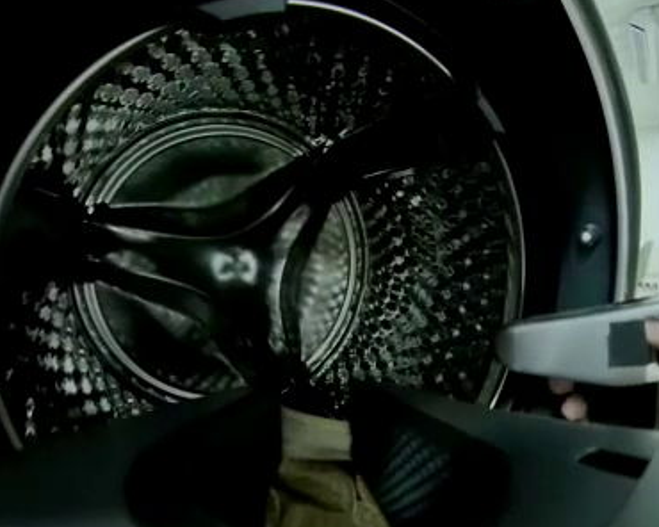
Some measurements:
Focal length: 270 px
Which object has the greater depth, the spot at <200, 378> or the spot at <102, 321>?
the spot at <200, 378>
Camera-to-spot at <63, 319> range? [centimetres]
26.3 centimetres
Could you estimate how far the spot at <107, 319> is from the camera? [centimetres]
31.7 centimetres
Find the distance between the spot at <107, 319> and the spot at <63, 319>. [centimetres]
6.5 centimetres
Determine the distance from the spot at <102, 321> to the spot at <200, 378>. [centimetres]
17.4 centimetres
